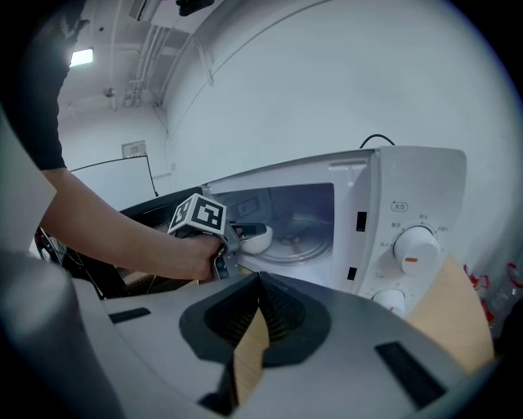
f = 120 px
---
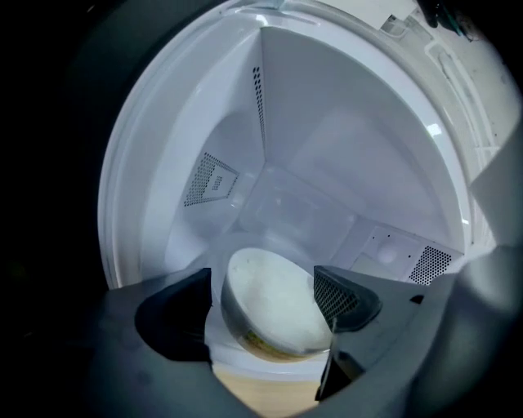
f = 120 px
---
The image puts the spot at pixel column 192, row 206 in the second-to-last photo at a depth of 18.4 cm.
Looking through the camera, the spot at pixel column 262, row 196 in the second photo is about 28.4 cm away.
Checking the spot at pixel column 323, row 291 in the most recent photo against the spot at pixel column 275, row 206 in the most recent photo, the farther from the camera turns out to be the spot at pixel column 275, row 206 in the most recent photo.
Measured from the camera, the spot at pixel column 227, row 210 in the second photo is 22.4 cm away.
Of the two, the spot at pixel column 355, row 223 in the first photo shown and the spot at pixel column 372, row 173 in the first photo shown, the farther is the spot at pixel column 355, row 223 in the first photo shown.
